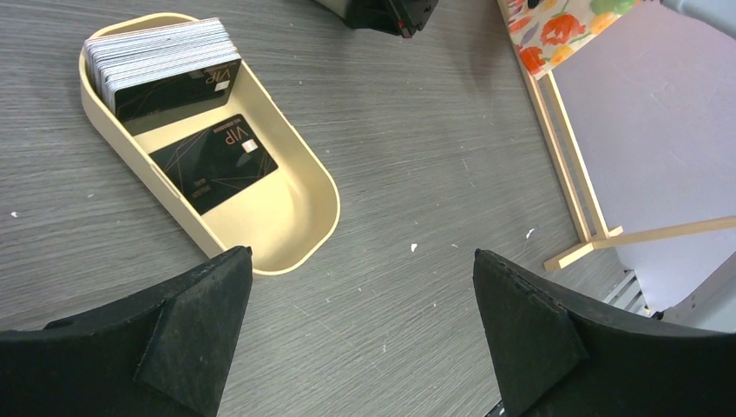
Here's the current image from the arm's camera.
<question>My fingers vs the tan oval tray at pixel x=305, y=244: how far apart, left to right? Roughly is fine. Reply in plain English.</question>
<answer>The lateral offset of the tan oval tray at pixel x=305, y=244 from the gripper fingertips is 0.04 metres left.</answer>
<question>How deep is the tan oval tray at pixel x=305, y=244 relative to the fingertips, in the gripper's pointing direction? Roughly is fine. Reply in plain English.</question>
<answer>Along where the gripper points, the separation between its tips and the tan oval tray at pixel x=305, y=244 is 0.08 metres.</answer>
